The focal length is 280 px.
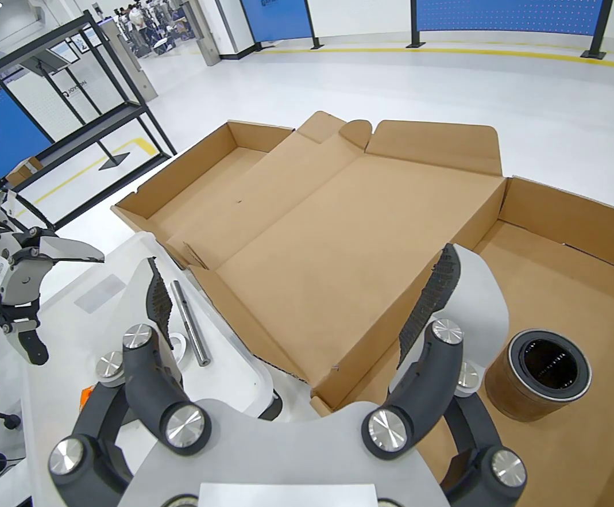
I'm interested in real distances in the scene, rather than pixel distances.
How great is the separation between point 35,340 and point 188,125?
3.139 metres

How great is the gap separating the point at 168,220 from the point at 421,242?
0.474 m

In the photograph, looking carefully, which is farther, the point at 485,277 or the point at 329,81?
the point at 329,81

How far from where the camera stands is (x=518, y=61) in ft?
6.113

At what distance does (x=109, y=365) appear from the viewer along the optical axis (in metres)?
0.078

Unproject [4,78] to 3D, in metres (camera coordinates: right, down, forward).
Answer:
(-3.587, -2.069, 2.832)

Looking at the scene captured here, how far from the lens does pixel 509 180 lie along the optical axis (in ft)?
1.022

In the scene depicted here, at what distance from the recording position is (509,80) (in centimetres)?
175.0

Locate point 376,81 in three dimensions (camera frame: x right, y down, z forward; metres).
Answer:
(0.565, -1.443, 2.271)

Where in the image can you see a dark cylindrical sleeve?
(542, 374)

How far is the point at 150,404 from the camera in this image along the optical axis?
65mm

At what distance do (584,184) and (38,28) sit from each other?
7097 millimetres

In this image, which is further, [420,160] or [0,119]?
[0,119]

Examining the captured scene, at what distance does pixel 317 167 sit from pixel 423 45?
2.895 metres

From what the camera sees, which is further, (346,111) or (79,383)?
(346,111)

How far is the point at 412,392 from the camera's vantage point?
0.217 feet

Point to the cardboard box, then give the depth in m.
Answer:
(348, 244), 0.321 m

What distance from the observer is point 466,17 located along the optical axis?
2029 mm

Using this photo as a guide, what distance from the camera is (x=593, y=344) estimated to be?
0.244m
